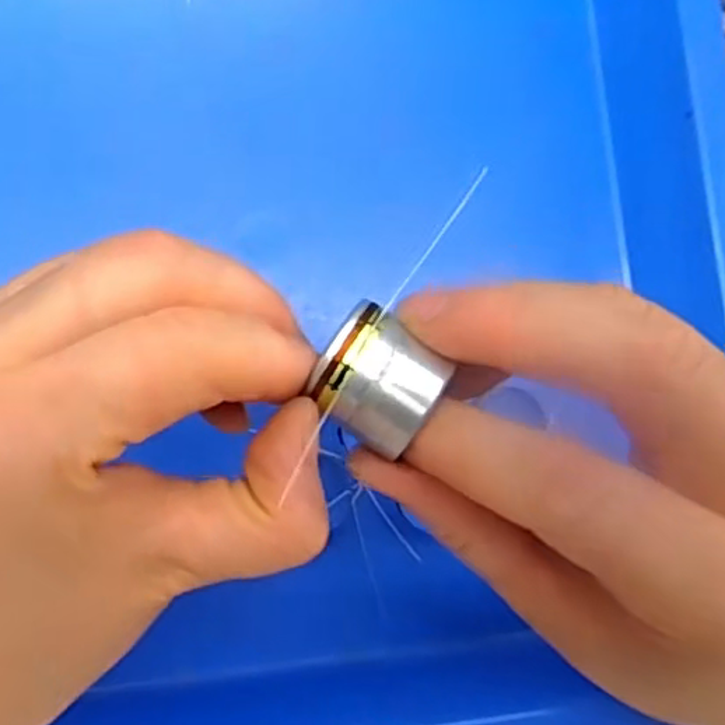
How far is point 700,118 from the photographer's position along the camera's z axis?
0.905 ft

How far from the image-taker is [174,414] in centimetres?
13.9

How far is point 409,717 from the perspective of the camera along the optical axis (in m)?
0.267

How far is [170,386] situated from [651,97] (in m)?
0.218

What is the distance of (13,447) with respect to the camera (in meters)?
0.120

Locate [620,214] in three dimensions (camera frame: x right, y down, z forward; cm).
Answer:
(8.6, -5.3, 30.1)

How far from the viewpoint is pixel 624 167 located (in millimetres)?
299

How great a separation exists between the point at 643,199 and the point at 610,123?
0.030 m

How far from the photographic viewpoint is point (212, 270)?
15.0 centimetres

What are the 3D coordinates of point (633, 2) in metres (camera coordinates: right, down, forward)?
(0.088, -0.123, 0.290)

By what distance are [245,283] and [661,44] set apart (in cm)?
19.5

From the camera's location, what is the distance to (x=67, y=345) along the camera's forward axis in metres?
0.131

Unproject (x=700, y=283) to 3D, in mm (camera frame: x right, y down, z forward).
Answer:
(103, -27, 281)

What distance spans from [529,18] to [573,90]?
0.030m

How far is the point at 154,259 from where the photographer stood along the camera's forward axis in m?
0.143

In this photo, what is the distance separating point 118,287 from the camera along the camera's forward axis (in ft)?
0.456
